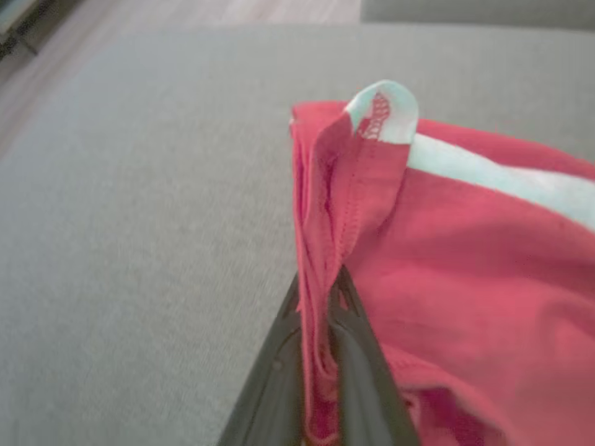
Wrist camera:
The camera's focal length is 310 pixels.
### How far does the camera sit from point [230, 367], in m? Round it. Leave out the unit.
0.18

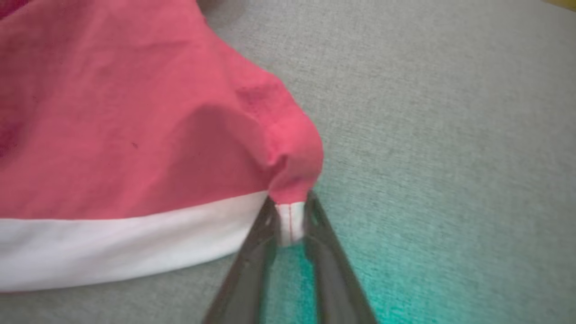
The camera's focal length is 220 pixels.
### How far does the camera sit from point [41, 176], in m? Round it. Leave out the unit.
0.09

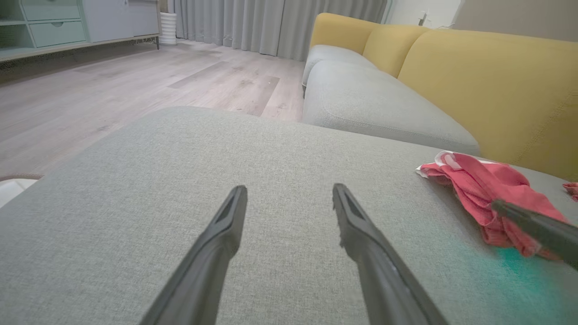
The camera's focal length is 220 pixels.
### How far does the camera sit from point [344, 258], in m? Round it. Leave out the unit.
0.21

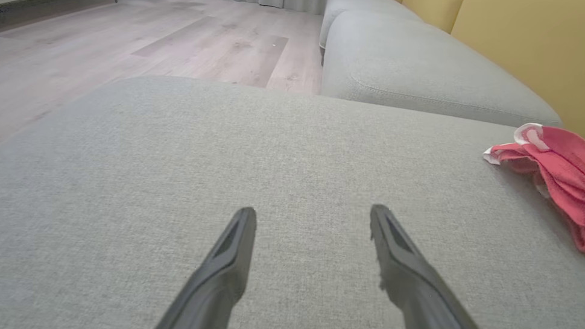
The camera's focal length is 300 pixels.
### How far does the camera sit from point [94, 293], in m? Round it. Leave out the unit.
0.17

